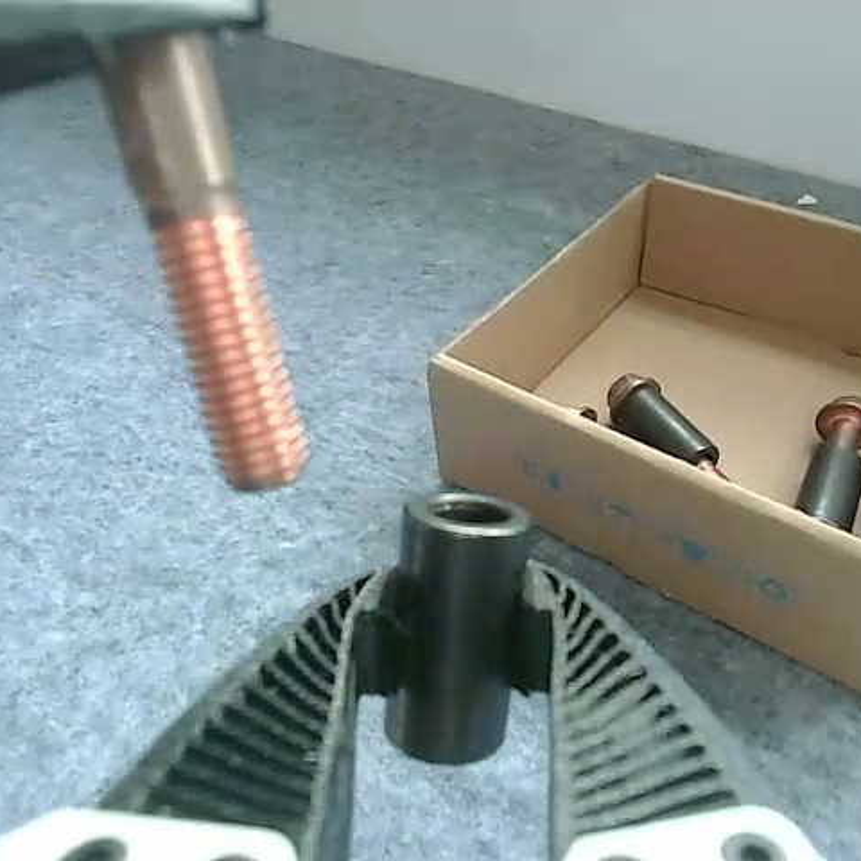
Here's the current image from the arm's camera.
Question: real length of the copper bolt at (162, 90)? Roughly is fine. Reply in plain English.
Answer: Roughly 4 centimetres.

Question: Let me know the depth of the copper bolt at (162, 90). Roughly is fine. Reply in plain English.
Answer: Approximately 7 centimetres.

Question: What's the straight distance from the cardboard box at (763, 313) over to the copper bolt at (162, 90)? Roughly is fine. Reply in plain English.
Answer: ~30 centimetres

